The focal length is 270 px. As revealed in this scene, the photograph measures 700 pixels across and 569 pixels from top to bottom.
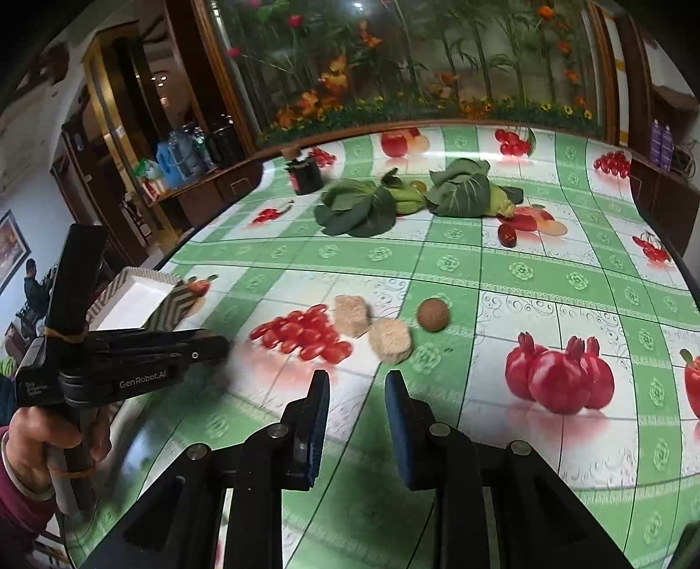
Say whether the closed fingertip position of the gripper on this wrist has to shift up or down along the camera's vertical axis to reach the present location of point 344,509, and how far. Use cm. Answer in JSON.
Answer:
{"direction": "down", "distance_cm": 7.1}

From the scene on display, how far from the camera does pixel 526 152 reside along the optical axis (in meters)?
0.314

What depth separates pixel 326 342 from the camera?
201 mm

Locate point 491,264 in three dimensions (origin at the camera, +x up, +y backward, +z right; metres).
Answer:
(0.042, -0.218, 0.125)

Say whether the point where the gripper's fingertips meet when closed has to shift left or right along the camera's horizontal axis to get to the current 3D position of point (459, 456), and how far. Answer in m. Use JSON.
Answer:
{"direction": "right", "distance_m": 0.029}

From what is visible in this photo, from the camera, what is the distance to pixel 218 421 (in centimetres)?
17.3

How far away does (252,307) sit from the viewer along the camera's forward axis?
0.255 m

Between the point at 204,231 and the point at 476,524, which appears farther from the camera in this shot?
the point at 204,231

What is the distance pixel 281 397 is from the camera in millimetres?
177

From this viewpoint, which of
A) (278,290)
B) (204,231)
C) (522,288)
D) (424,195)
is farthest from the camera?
(204,231)

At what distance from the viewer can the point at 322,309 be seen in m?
0.227

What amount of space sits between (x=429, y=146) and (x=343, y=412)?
0.441m

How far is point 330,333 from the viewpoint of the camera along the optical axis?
0.681ft

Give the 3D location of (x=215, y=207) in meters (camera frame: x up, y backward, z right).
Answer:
(0.612, -1.354, -0.800)

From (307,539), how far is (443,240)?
10.85 inches

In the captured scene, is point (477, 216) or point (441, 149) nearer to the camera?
point (477, 216)

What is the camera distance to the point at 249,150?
3.946 ft

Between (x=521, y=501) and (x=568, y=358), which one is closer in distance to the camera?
(x=521, y=501)

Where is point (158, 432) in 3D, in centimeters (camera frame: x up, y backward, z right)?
(-10.5, -17.3, -16.9)

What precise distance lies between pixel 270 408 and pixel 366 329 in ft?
0.294

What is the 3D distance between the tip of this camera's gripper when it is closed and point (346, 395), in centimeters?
4.3

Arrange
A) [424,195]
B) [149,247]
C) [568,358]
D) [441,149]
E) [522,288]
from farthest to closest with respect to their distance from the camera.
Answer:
[149,247]
[441,149]
[424,195]
[522,288]
[568,358]

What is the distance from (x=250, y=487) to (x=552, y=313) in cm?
21.8

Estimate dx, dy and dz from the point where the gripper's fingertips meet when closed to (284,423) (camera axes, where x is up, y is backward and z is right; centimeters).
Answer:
(-0.1, 4.5, -2.4)

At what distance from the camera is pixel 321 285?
25.0cm

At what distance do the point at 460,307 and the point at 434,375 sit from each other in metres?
0.061

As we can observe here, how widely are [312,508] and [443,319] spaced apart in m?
0.145
